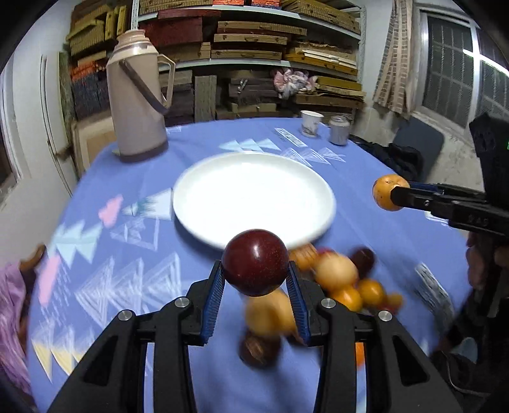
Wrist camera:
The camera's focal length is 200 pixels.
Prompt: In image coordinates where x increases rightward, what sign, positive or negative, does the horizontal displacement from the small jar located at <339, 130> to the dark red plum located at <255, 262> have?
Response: Negative.

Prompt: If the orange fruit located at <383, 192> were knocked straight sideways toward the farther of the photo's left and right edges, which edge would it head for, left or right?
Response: Left.

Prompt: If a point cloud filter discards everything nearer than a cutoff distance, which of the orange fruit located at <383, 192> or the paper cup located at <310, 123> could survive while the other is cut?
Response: The paper cup.

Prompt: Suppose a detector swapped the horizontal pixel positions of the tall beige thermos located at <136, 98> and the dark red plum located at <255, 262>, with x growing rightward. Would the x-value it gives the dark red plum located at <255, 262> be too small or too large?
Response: Too small.

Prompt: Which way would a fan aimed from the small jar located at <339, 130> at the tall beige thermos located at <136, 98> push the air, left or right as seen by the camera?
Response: Left.

